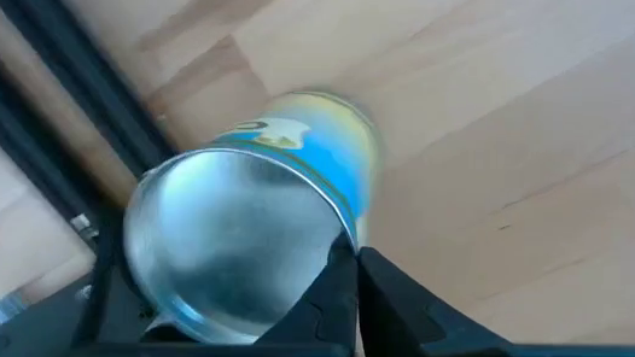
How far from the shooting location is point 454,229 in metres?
0.21

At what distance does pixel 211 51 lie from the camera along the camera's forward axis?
190mm

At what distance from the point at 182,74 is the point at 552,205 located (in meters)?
0.20

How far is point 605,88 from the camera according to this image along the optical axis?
0.17 metres

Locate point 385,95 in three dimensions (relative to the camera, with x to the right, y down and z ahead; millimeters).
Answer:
(32, -39, 187)

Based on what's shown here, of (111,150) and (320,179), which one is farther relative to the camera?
(111,150)

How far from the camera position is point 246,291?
0.12 meters

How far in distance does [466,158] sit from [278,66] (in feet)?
0.33

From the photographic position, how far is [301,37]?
183 mm

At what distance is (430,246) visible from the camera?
21.1 cm

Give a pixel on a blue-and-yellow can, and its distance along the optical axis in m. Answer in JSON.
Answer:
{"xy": [251, 235], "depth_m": 0.124}

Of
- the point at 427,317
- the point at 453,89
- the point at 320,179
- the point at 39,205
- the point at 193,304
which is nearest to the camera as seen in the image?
the point at 427,317

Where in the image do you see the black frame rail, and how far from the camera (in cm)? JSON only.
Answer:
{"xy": [79, 69], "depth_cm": 18.5}

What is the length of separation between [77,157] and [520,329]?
27.0 cm

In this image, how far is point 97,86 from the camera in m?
0.19

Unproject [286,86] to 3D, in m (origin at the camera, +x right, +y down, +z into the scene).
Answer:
(-0.015, -0.044, 0.191)

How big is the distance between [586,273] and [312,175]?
0.603ft

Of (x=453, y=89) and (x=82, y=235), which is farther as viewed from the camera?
(x=82, y=235)

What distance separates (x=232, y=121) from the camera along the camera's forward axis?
201 mm
